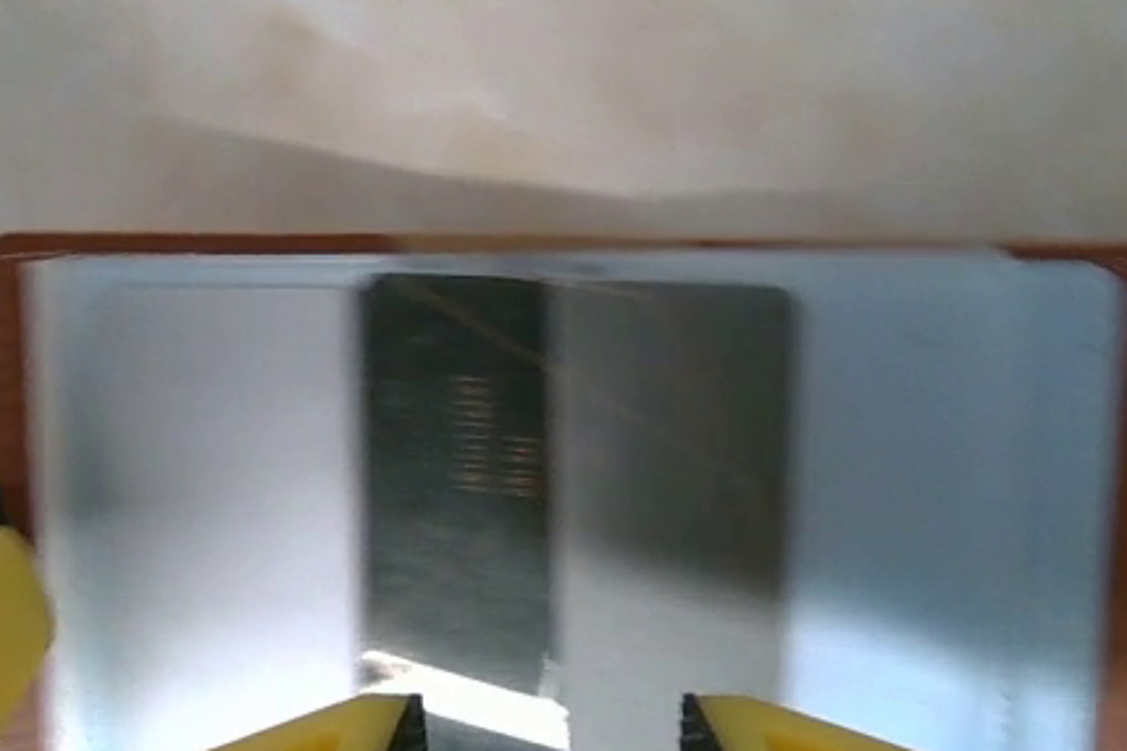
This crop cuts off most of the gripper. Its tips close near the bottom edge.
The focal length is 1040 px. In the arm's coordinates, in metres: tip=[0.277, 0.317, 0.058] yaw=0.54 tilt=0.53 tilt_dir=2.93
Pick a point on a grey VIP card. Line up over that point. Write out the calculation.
Grey VIP card: pixel (668, 389)
Spot straight below the gripper: (668, 619)
Offset right in the image ~ -0.001 m
Offset up in the image ~ 0.028 m
Image right, in the arm's axes = (cos(yaw), sin(yaw)) = (cos(0.54), sin(0.54)) = (0.858, 0.514)
Image up, in the arm's axes = (-sin(yaw), cos(yaw)) = (-0.514, 0.858)
Move = offset right * image right + offset up * image up = -0.001 * (0.858, 0.514) + 0.028 * (-0.514, 0.858) = (-0.015, 0.024) m
New position = tip + move = (0.277, 0.317) + (-0.015, 0.024) = (0.262, 0.341) m
Length of the move = sqrt((-0.015)**2 + 0.024**2) = 0.028 m
Lined up to begin with (within 0.02 m)? 0.028 >= 0.02, so no
